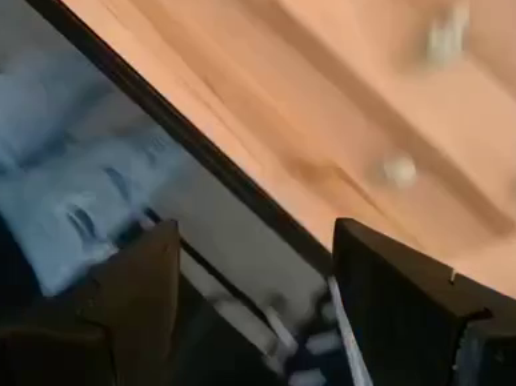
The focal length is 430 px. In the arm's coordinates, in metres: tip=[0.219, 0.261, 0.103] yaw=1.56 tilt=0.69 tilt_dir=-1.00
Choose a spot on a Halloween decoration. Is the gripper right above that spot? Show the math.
Halloween decoration: pixel (448, 32)
Where the gripper would land: (394, 69)
Error right in the image ≈ 0.015 m
Error up in the image ≈ 0.021 m
Image right, in the arm's axes = (cos(yaw), sin(yaw)) = (cos(1.56), sin(1.56)) = (0.011, 1.000)
Image up, in the arm's axes = (-sin(yaw), cos(yaw)) = (-1.000, 0.011)
Move = error right · image right + error up · image up = 0.015 · (0.011, 1.000) + 0.021 · (-1.000, 0.011) = (-0.021, 0.015) m
Target = tip + move = (0.219, 0.261) + (-0.021, 0.015) = (0.198, 0.276) m
Distance to move = √((-0.021)² + 0.015²) = 0.026 m
Lined up (within 0.02 m)? 0.026 ≥ 0.02, so no
